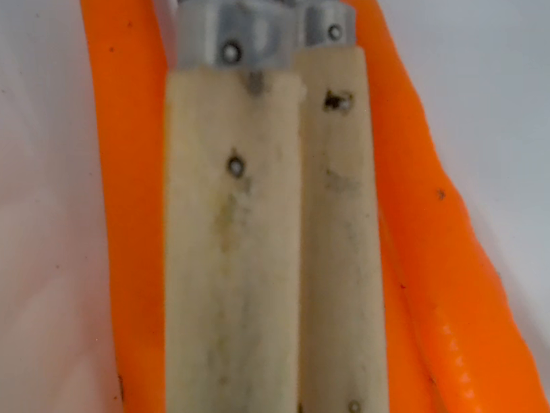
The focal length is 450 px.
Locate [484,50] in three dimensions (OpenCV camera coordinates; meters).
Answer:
(0.059, -0.042, 0.139)

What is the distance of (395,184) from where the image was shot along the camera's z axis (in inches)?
4.95

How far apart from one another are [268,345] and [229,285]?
0.42 inches

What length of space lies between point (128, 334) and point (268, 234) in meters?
0.073

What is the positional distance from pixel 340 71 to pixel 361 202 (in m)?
0.025

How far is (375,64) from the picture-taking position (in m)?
0.120

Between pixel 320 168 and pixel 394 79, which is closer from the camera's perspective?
pixel 320 168

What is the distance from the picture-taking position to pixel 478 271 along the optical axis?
132mm

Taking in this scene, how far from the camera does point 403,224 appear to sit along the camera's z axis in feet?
0.419

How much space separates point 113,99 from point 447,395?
0.401ft

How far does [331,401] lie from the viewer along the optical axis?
0.100 m

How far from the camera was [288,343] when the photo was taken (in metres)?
0.068

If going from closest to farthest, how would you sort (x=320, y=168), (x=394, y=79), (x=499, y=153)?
(x=320, y=168)
(x=394, y=79)
(x=499, y=153)

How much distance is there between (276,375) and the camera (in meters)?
0.067

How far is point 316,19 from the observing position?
0.315 feet

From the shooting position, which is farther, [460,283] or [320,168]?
[460,283]

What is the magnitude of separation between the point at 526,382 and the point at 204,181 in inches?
4.88

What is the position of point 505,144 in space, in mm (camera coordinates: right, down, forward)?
(69, -17, 147)

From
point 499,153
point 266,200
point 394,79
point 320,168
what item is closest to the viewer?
point 266,200

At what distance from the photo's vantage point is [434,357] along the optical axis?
0.137m

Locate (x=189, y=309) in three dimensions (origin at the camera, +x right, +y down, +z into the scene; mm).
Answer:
(-13, 14, 63)

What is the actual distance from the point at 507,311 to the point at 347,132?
7.8cm
